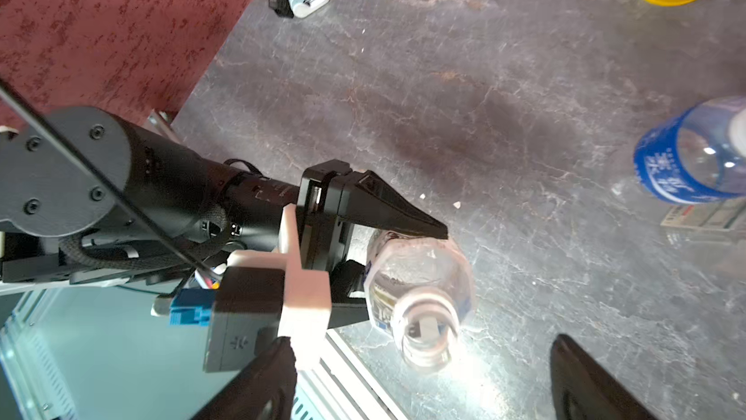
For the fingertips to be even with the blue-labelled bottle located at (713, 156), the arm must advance 0.11 m.
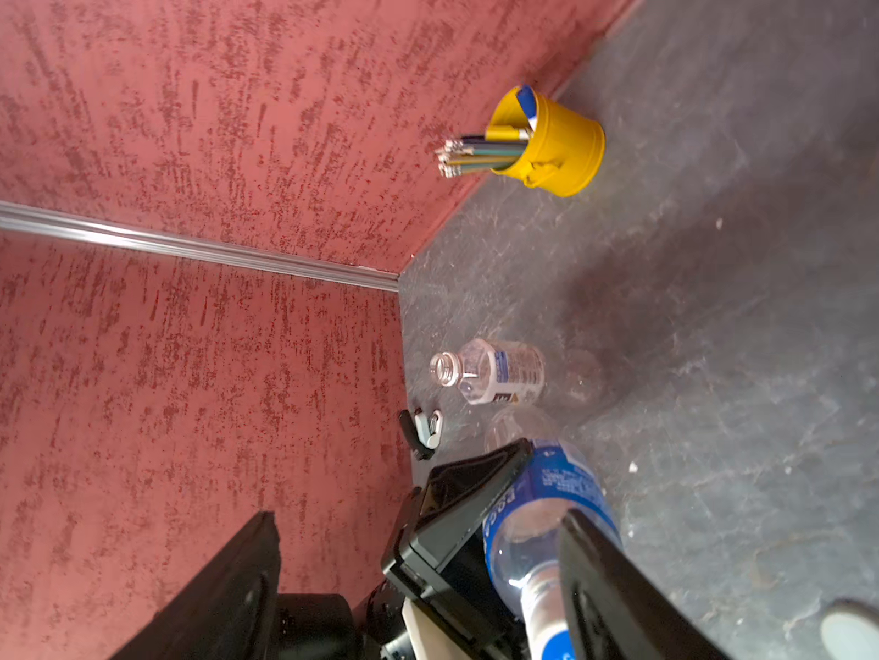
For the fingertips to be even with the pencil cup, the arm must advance 0.41 m.
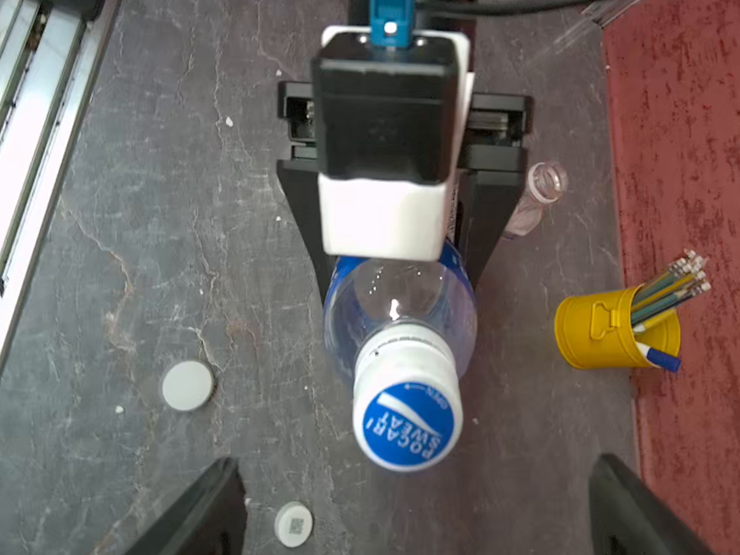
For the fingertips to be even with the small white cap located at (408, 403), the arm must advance 0.02 m.
